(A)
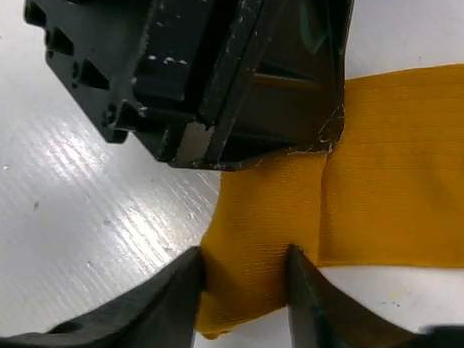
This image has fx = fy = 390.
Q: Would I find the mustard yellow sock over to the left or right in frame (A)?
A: right
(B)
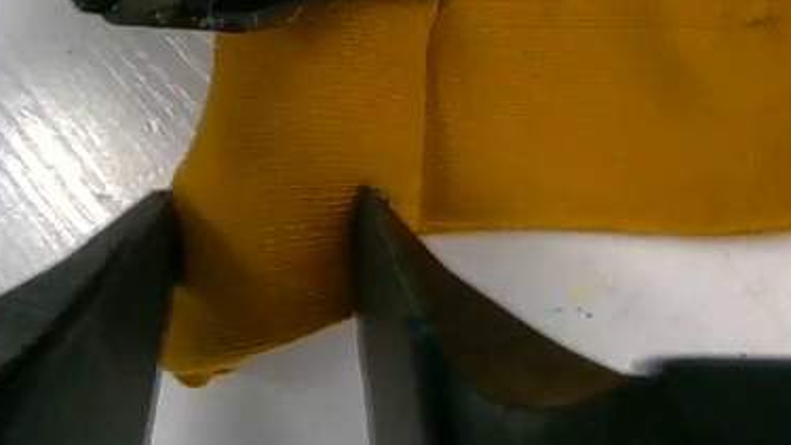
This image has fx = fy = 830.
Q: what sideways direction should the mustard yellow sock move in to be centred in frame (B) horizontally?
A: left
